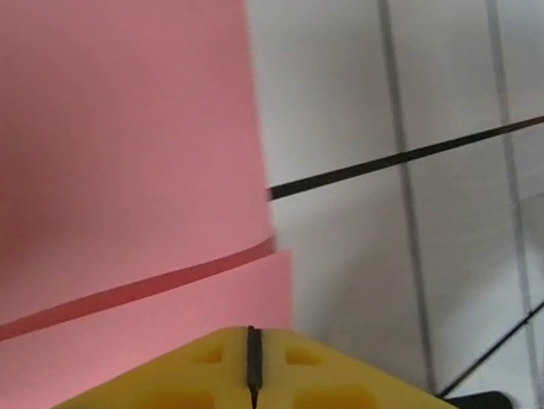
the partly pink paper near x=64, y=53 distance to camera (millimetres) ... 125
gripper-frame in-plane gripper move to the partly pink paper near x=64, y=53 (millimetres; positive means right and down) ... -43, -37
